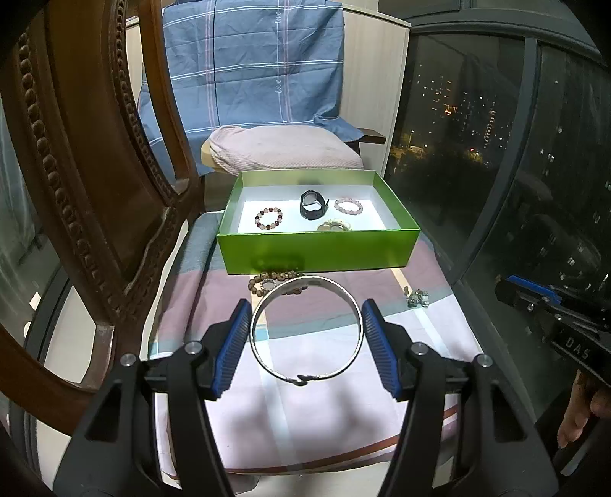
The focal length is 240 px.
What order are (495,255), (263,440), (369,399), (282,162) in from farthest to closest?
(495,255) → (282,162) → (369,399) → (263,440)

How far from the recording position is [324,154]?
19.56 inches

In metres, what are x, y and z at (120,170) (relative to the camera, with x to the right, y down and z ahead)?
(-0.186, -0.073, 0.173)

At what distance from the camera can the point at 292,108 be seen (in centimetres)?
93.8

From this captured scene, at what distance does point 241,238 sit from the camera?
0.917ft

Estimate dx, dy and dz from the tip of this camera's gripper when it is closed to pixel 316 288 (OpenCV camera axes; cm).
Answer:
(1.5, 2.5, 17.7)

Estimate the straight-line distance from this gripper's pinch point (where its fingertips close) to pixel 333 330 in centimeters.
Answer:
15.0

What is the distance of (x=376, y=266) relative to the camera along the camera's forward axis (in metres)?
0.332

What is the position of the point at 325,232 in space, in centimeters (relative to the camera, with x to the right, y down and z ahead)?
(2.5, -1.3, 28.3)

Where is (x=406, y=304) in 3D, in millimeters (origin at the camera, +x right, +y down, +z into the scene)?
(137, 83, 288)

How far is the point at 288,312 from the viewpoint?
27.7 cm

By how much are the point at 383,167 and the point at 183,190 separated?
1.222 meters

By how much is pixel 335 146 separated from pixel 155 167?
1.474ft

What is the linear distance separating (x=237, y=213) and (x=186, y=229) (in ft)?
0.317

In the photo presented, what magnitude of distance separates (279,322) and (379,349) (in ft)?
0.639

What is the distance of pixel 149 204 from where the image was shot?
0.744ft

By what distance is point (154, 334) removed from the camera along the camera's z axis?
197mm

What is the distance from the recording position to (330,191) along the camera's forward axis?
1.528 ft

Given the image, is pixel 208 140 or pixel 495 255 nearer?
pixel 208 140

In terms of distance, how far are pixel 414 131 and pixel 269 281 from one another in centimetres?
112.4

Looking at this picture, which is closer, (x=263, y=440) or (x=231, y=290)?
(x=263, y=440)

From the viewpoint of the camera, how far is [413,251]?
1.195ft

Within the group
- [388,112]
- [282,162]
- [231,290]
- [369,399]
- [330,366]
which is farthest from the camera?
[388,112]

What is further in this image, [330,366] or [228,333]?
[330,366]

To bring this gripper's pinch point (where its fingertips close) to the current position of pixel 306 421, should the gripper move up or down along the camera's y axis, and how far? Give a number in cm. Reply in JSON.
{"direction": "down", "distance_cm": 13.6}

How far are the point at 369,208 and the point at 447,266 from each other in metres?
0.656

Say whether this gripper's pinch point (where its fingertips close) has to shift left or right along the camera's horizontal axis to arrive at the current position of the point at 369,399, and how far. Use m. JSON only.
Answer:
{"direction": "right", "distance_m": 0.066}
